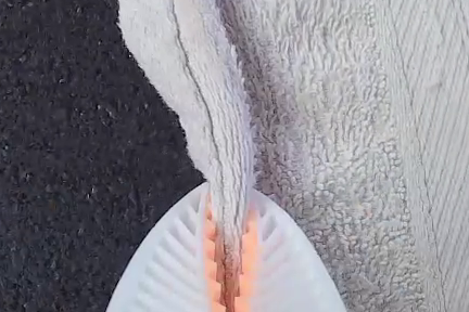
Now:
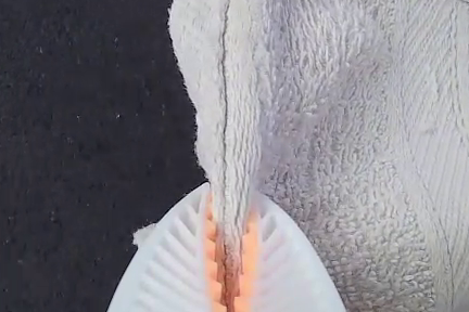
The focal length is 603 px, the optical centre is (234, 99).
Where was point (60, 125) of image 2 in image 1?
out of view
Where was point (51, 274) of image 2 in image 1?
out of view
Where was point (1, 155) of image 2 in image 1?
out of view
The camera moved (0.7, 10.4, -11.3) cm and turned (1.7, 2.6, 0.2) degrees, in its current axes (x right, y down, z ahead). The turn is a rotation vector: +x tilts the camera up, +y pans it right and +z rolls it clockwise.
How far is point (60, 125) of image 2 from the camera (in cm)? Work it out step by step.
Match in image 1: out of view, so can't triangulate
Depth ≈ 19.7 cm
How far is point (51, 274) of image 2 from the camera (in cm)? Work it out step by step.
Match in image 1: out of view, so can't triangulate
Depth ≈ 18.4 cm
